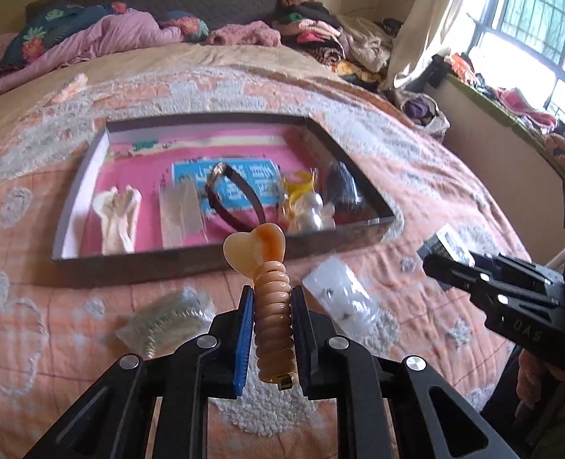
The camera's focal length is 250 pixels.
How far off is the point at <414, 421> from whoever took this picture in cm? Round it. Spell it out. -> Five centimetres
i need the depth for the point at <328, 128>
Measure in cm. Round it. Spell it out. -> Forty-four centimetres
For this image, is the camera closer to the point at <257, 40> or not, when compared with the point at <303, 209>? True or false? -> False
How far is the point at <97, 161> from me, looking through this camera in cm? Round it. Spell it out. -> Twenty-three centimetres
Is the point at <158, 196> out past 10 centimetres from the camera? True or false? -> True
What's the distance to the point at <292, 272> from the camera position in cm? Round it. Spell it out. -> Twenty-one centimetres
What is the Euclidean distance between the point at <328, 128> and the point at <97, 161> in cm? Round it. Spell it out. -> Thirty-eight centimetres
